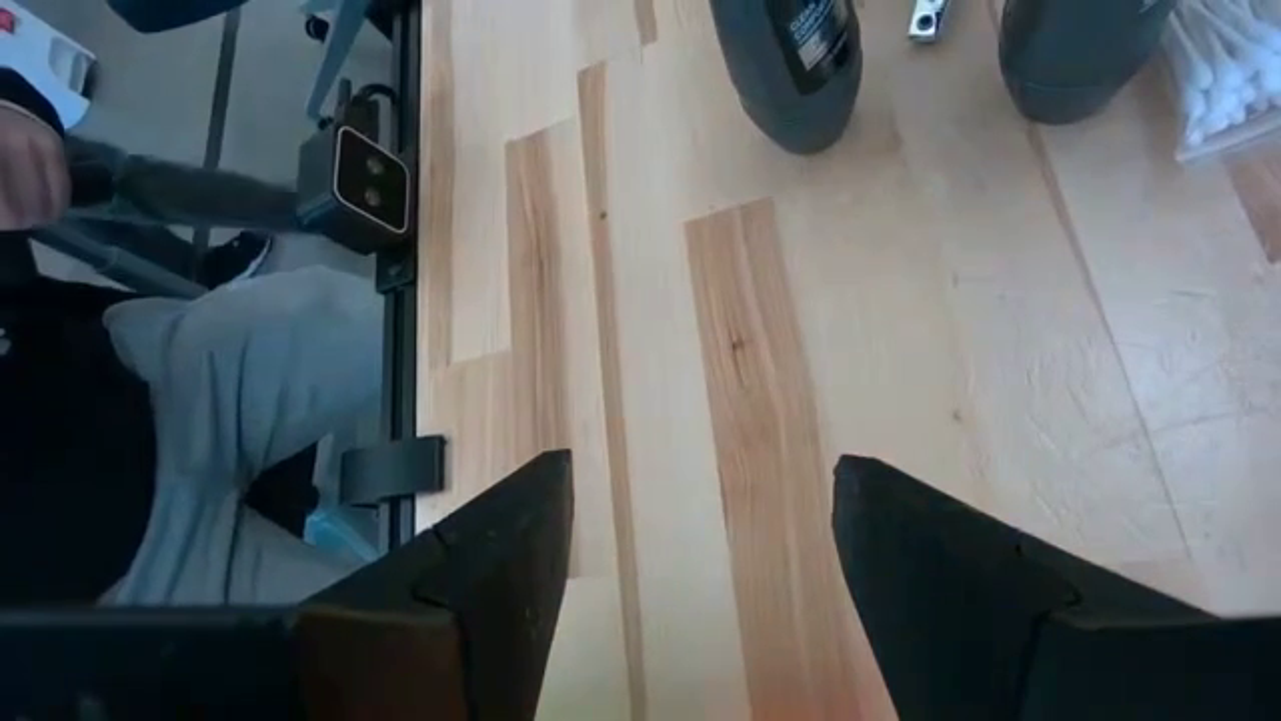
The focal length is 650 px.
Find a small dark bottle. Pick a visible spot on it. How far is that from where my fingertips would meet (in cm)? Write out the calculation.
Where the fingertips would meet: at (706, 474), depth ≈ 10.9 cm
Small dark bottle: at (789, 39), depth ≈ 20.1 cm
Forward = object depth - fingertip depth = 20.1 - 10.9 = 9.2 cm
Right of the fingertips ≈ 3.5 cm
Down from the fingertips ≈ -12.0 cm
Total distance = sqrt(forward^2 + right^2 + down^2) = sqrt(9.2^2 + 3.5^2 + (-12.0)^2) = 15.5 cm
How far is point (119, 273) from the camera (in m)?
0.870
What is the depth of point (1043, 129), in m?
0.228
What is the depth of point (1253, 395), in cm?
18.6
